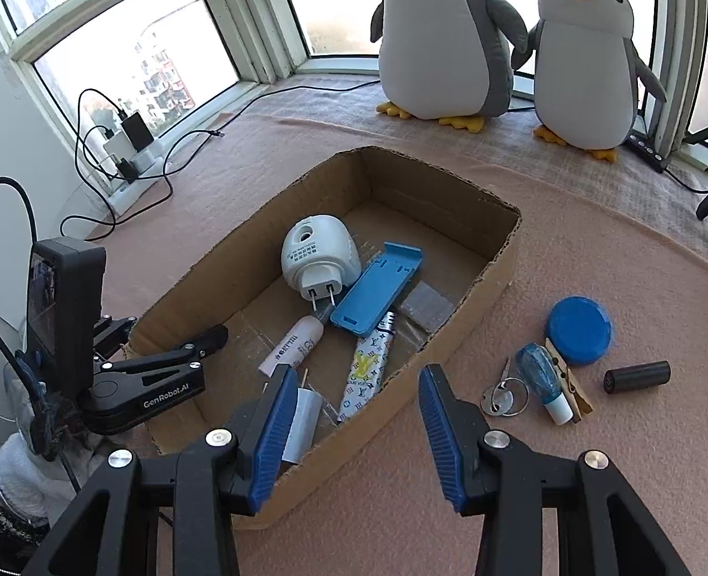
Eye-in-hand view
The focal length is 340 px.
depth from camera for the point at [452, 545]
~15.2 cm
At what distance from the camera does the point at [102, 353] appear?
~20.7 cm
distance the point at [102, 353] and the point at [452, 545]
~27.3 cm
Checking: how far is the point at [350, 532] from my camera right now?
~17.0 cm
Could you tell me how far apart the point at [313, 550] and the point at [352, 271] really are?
~19.2 cm
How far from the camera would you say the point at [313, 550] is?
~16.7 cm
